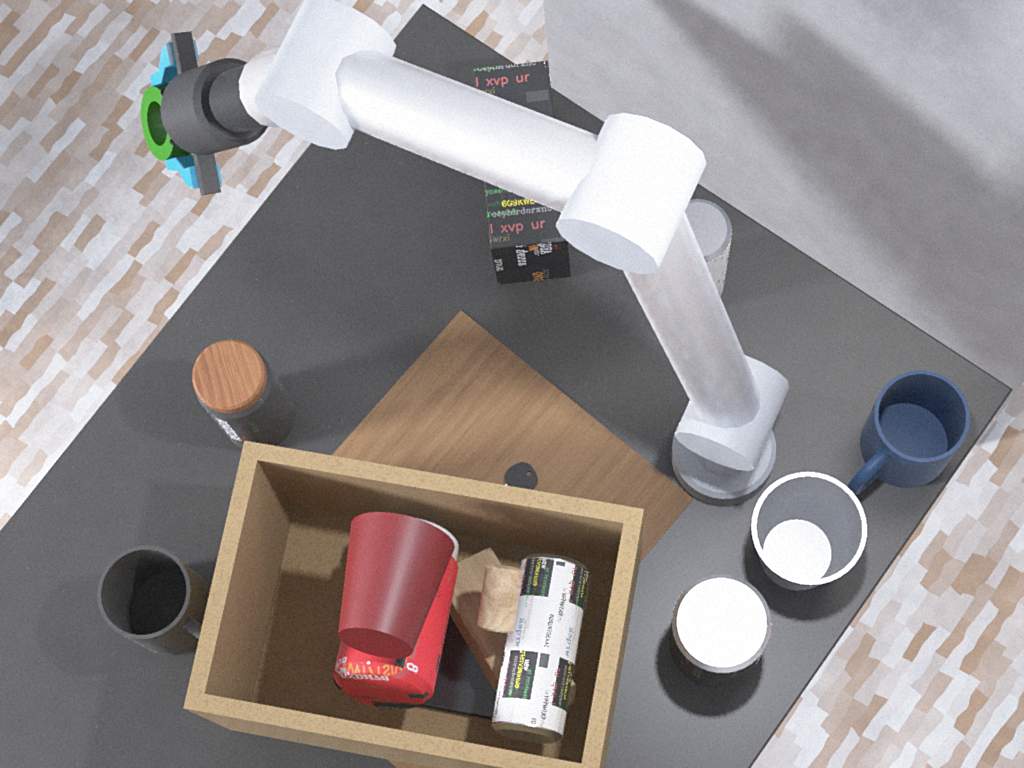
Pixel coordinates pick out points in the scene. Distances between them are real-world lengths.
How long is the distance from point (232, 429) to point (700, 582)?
1.278 feet

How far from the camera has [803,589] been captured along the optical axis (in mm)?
1529

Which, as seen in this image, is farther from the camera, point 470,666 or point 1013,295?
point 1013,295

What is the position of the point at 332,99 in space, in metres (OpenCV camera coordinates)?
(-0.107, -0.170, 1.143)

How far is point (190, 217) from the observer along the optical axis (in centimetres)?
248.2

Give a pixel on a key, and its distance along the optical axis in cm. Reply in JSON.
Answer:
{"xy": [521, 476], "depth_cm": 157.5}

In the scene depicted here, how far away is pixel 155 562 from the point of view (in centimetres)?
153.3

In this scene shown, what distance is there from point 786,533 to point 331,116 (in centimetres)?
59.4

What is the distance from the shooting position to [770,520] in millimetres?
1523

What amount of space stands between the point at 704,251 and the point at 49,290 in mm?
1234

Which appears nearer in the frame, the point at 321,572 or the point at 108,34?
the point at 321,572

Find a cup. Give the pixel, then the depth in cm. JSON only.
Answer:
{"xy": [391, 582], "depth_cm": 136.4}

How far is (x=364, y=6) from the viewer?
254.7 cm

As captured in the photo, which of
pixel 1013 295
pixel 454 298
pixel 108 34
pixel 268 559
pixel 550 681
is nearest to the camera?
pixel 550 681

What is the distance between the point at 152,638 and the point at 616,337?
17.86 inches

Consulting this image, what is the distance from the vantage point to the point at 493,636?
4.869 ft

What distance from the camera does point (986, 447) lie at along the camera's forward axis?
7.685 ft

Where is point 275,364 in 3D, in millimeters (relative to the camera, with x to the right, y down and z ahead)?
(-199, -16, 1617)

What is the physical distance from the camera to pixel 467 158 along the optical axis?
111.5 cm
